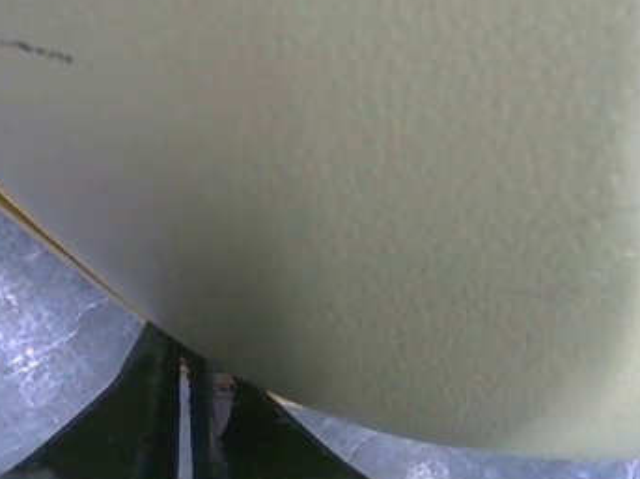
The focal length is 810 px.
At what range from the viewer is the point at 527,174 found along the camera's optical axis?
0.078 metres

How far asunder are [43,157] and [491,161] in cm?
4.4

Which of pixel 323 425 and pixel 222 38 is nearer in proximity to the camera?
pixel 222 38

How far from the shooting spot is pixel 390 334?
0.310 ft

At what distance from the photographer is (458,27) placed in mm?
68

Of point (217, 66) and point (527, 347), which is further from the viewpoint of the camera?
point (527, 347)

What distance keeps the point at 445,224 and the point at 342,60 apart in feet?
0.070

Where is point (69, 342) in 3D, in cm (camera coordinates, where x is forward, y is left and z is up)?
(26.2, 8.4, -3.4)

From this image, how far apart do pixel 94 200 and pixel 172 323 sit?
0.022 m

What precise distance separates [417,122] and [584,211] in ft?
0.063

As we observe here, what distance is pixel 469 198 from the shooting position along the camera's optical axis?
0.080m

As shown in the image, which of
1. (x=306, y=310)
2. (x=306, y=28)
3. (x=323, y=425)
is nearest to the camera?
(x=306, y=28)

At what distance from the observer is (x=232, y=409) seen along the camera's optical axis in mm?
96

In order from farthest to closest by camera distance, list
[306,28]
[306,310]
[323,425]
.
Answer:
[323,425]
[306,310]
[306,28]

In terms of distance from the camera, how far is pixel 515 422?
105 millimetres

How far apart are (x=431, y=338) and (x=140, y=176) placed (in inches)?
1.50

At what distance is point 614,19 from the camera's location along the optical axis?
68 mm

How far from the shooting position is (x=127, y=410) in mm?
95

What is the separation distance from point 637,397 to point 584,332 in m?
0.014

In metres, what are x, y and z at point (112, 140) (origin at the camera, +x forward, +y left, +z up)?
(0.077, 0.020, 0.010)

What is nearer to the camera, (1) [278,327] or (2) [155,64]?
(2) [155,64]

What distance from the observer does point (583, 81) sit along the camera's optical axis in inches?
2.82

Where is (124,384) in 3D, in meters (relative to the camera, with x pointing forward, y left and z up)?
(0.104, 0.026, -0.019)
